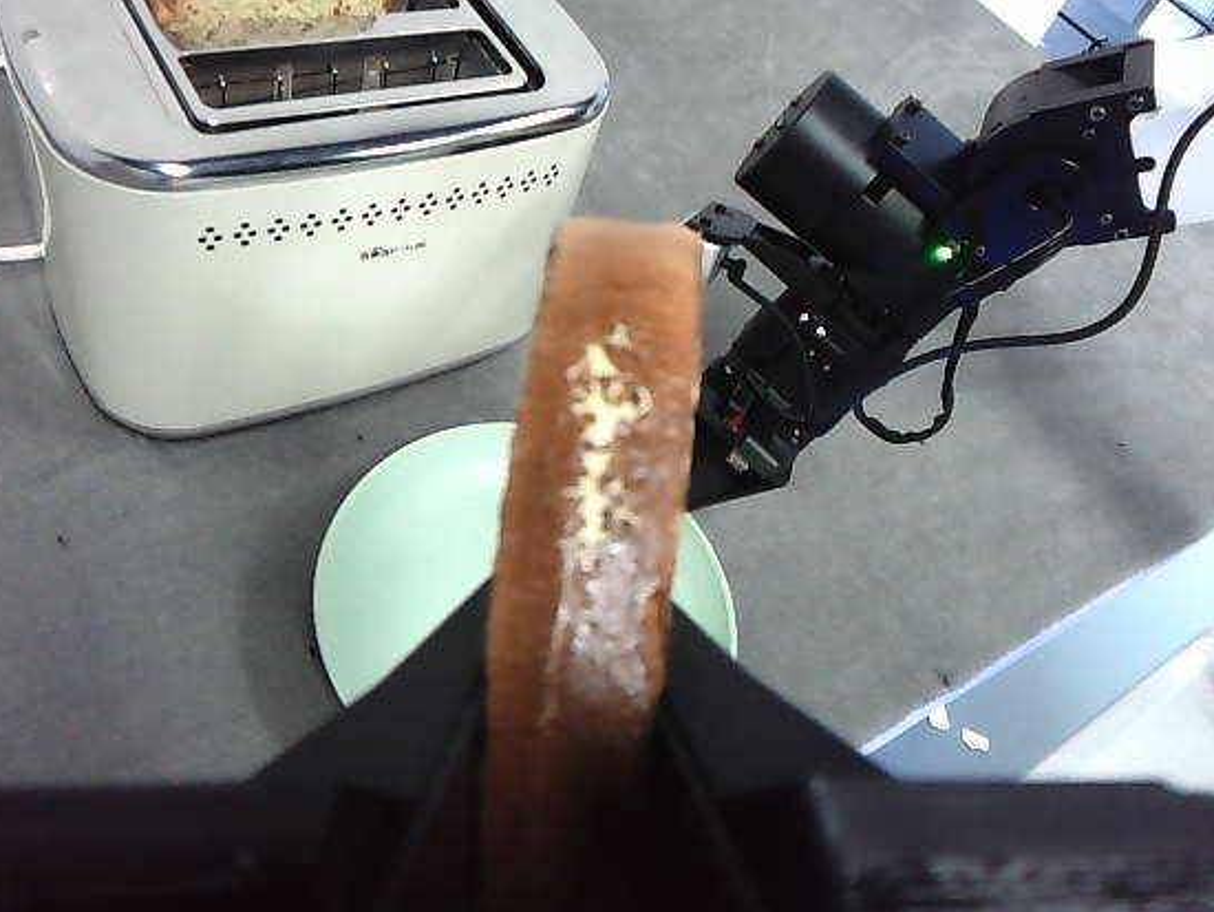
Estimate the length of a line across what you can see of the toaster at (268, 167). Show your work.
True span ≈ 24.5 cm
Opposite edges: (41, 213), (606, 101)
Span in pixels = √((606 − 41)² + (213 − 101)²) = 576 px
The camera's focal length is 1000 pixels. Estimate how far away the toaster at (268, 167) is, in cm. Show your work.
Distance from the camera = focal length × true span ÷ span in pixels = 1000 × 24.5 ÷ 576 = 42.5 cm
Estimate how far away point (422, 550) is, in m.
0.49
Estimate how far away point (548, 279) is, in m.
0.10
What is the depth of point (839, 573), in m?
0.55
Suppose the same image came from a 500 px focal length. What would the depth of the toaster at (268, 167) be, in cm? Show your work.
Distance from the camera = focal length × true span ÷ span in pixels = 500 × 24.5 ÷ 576 = 21.3 cm
